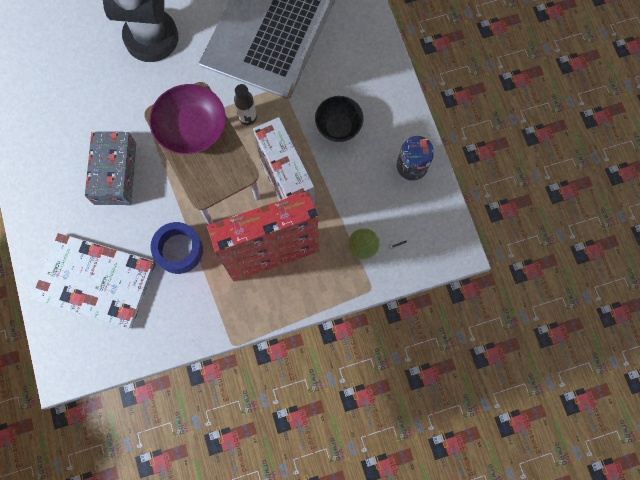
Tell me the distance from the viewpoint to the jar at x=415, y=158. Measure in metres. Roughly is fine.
1.5 metres
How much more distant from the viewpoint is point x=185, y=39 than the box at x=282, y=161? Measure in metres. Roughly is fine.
0.3 metres
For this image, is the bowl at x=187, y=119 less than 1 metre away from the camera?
no
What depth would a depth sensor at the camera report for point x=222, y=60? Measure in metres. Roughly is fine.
1.7 metres
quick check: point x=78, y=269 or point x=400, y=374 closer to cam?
point x=78, y=269
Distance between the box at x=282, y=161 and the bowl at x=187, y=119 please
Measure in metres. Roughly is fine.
0.2 metres
